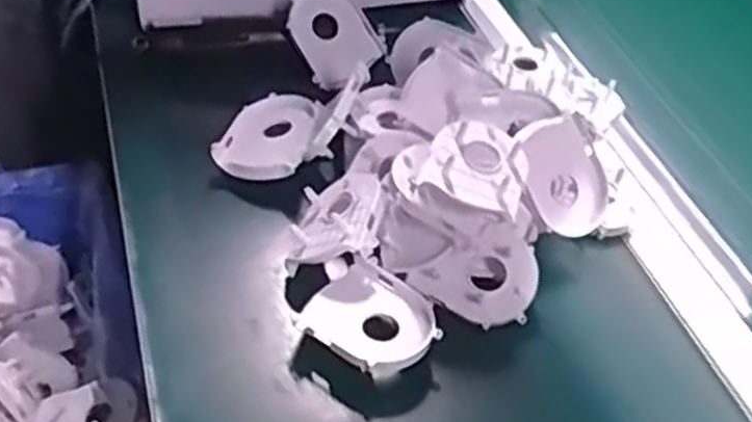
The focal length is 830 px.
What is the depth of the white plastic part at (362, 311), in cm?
52.7
